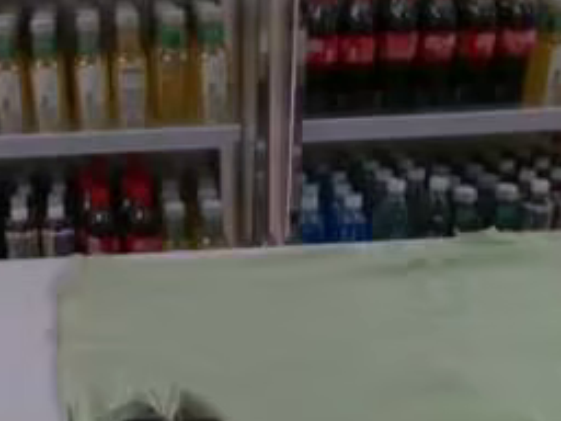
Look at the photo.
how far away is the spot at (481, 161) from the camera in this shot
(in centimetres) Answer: 163.3 cm
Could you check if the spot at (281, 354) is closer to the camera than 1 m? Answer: yes
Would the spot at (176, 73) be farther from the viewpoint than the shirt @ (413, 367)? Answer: yes
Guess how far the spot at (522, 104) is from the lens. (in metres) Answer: 1.439 m
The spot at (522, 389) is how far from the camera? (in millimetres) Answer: 429 mm
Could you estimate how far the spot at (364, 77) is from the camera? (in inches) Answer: 52.8 in
